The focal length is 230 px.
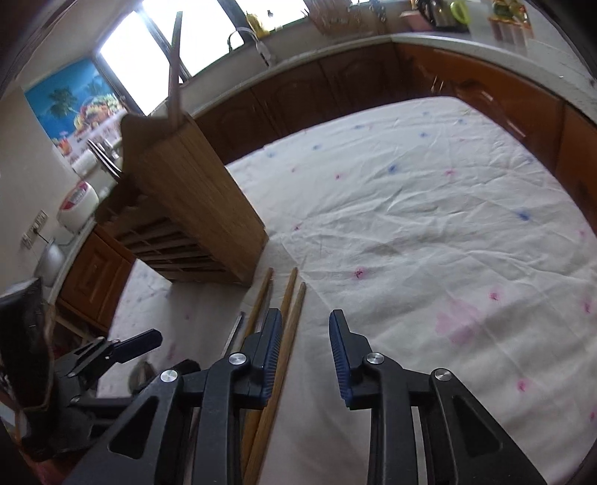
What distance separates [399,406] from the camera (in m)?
0.048

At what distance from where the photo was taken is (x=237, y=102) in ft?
2.956

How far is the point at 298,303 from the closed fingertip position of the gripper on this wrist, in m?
0.031

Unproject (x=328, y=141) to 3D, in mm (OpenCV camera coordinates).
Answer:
(35, -154, 282)

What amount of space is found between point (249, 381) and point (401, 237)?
0.446ft

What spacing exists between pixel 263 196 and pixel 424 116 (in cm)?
24.3

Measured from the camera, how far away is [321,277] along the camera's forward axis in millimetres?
164

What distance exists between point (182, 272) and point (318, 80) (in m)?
1.005

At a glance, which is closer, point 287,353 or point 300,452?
point 300,452

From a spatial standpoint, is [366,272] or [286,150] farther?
[286,150]

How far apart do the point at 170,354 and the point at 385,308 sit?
0.644 ft

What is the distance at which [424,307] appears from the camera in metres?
0.120

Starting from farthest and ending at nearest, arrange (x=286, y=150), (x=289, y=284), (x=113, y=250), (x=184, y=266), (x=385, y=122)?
(x=113, y=250) → (x=286, y=150) → (x=385, y=122) → (x=184, y=266) → (x=289, y=284)

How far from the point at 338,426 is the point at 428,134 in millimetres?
289

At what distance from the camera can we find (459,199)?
149mm

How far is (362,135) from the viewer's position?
25.8 centimetres

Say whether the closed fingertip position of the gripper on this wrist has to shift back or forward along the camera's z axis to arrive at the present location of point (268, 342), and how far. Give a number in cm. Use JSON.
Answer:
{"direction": "back", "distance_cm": 4.4}

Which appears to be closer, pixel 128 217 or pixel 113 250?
pixel 128 217

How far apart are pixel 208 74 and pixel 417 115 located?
164.5 centimetres

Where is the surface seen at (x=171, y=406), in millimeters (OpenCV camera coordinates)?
(-38, 44, 48)

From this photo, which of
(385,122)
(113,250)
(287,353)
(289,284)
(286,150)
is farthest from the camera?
(113,250)

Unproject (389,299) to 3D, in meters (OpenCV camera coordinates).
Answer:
(0.054, 0.027, 0.133)

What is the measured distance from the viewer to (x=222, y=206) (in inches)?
6.45

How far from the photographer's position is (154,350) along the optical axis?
0.193 metres

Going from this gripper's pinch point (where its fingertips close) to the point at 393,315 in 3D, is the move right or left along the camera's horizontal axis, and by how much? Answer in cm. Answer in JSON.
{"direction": "right", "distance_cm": 5.3}

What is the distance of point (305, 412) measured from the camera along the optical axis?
11.2cm

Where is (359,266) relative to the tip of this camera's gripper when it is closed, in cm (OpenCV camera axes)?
(3.8, -2.9, 2.7)
